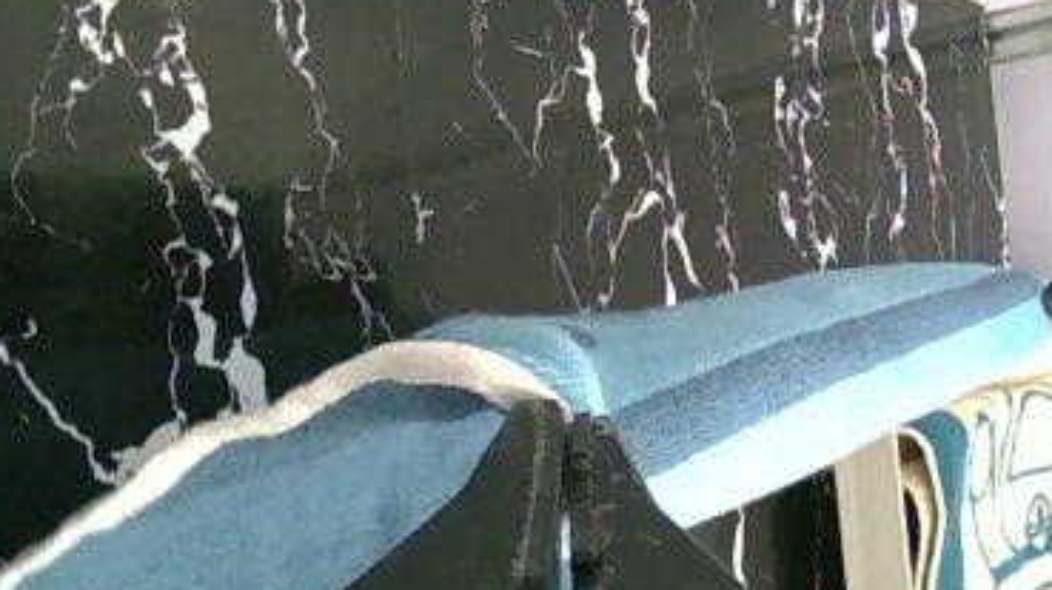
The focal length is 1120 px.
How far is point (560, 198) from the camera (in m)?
0.407
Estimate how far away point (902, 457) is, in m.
0.497
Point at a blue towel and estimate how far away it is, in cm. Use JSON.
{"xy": [739, 394], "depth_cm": 20.7}
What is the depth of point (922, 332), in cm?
27.6
